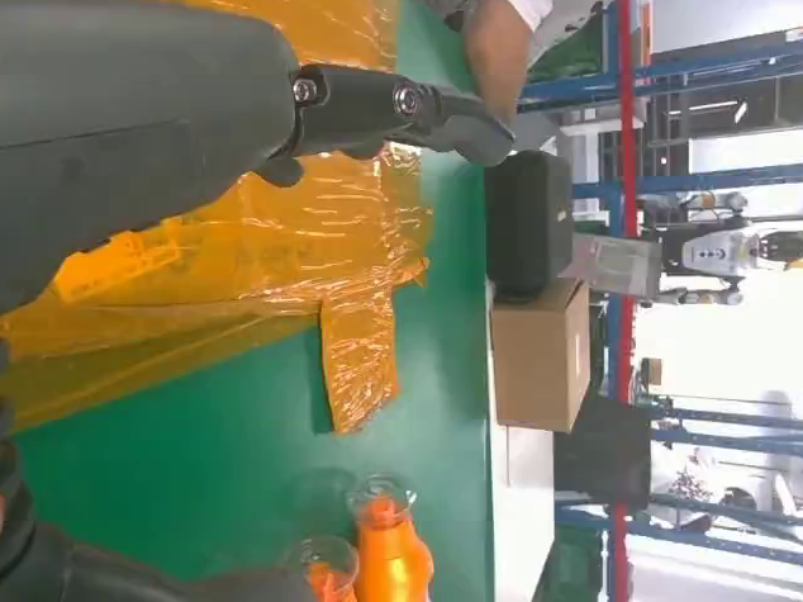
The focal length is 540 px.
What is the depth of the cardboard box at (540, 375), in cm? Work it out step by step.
Actual size ≈ 21.3 cm
Endpoints: (540, 297), (540, 429)
Apparent size = 429 − 297 = 132 px
Distance from the camera = focal length × actual size ÷ apparent size = 540 × 21.3 ÷ 132 = 87.1 cm
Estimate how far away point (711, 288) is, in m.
2.873
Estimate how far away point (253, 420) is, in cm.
37.8
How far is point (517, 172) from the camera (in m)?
0.826
